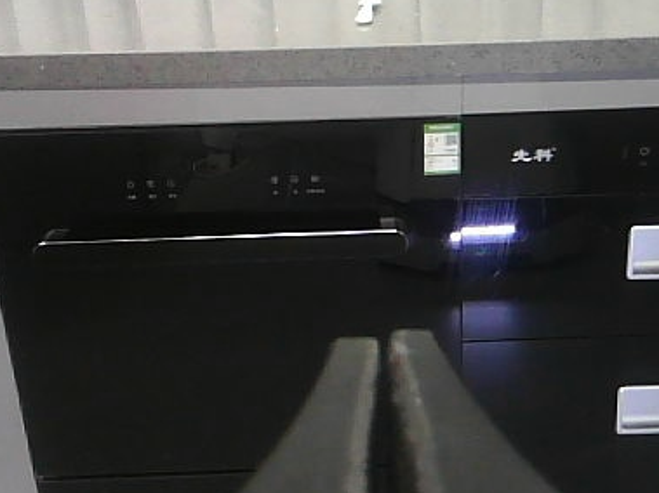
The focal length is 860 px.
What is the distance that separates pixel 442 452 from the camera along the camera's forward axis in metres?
0.089

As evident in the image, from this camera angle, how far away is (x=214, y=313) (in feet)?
3.718

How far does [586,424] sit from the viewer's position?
1.203 meters

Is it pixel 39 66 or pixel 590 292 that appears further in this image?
pixel 590 292

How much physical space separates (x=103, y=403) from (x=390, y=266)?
16.77 inches

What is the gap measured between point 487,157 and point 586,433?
17.09 inches

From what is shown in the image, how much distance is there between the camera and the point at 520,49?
0.965 metres

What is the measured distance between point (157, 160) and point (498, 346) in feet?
1.637

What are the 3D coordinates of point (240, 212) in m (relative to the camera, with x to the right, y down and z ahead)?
(-0.109, -0.042, 1.080)

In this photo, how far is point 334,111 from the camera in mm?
1019

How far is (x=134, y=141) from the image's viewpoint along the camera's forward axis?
104.2 cm

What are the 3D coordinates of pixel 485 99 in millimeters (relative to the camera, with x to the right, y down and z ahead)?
(184, -172, 1005)

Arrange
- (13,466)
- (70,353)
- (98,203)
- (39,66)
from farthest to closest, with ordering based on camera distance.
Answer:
(13,466) > (70,353) > (98,203) > (39,66)

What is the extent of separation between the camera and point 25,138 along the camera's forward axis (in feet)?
3.418

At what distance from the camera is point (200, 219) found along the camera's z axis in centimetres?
108.5

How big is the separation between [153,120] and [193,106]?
51 millimetres

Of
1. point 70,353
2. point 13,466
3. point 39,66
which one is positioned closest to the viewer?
point 39,66

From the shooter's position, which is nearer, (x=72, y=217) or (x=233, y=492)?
(x=72, y=217)

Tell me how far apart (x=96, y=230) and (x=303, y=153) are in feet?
0.902

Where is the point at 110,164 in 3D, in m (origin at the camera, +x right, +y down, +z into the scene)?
(-0.262, -0.100, 1.055)

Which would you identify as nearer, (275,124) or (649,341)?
(275,124)

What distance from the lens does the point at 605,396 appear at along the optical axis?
3.876 ft

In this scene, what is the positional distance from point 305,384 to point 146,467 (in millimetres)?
255
